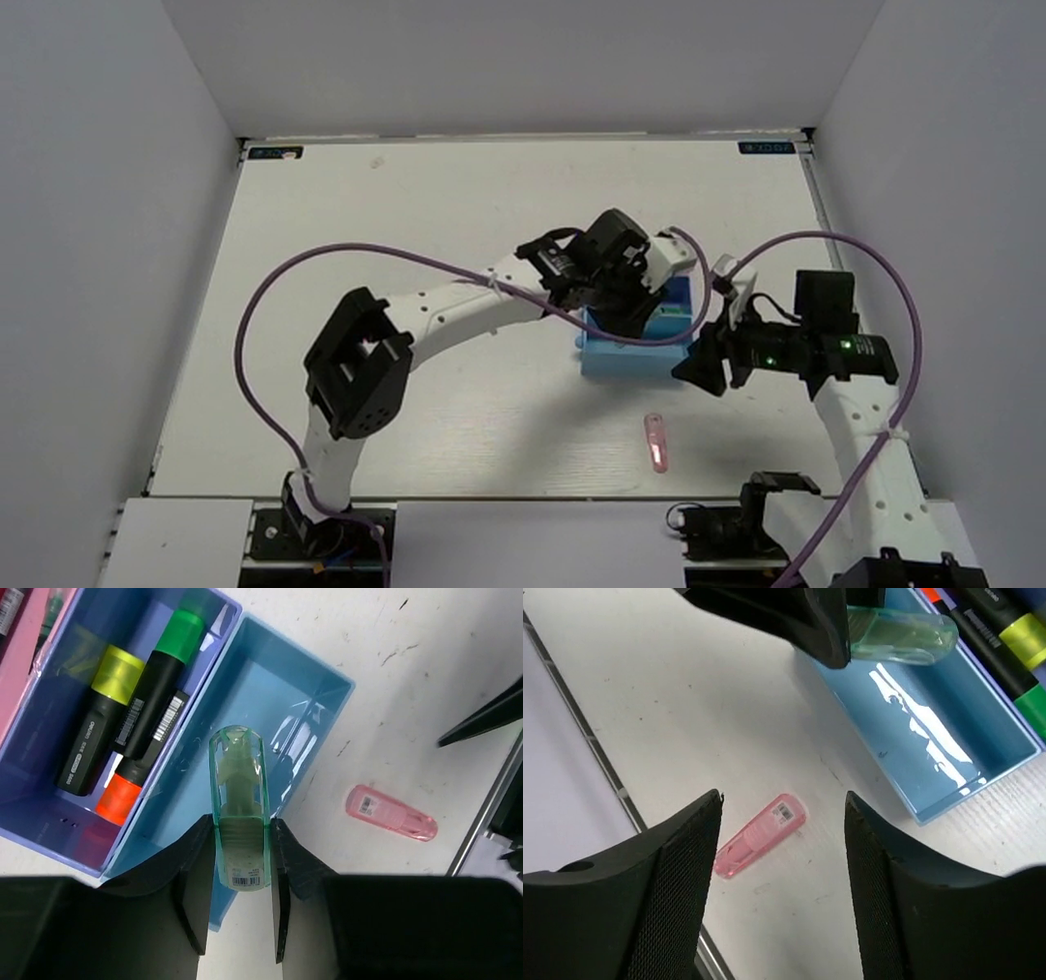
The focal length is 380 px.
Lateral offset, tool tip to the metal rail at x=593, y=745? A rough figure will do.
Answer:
Left by 18 cm
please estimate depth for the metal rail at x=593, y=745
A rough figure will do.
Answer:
Approximately 35 cm
